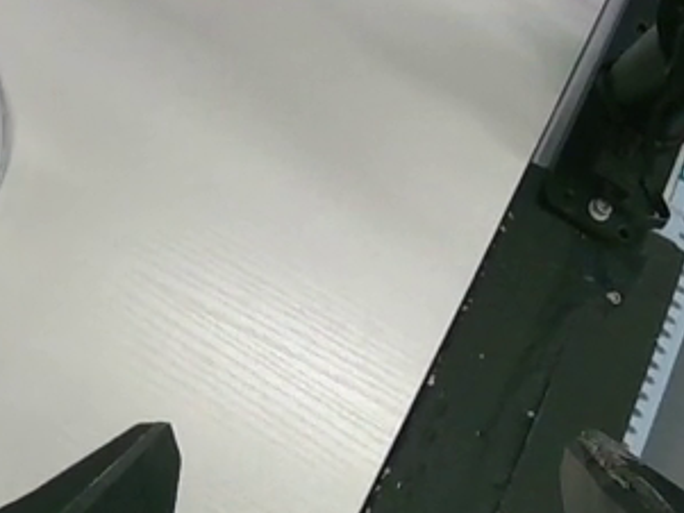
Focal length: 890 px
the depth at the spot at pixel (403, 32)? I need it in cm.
approximately 52.4 centimeters
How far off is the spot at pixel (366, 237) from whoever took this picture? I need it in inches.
approximately 18.6 inches
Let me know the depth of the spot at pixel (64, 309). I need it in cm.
approximately 41.1 centimeters
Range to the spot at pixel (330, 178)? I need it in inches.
approximately 18.8 inches
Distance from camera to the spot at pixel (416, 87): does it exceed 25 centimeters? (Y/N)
Y
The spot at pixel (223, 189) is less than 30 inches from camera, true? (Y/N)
Y
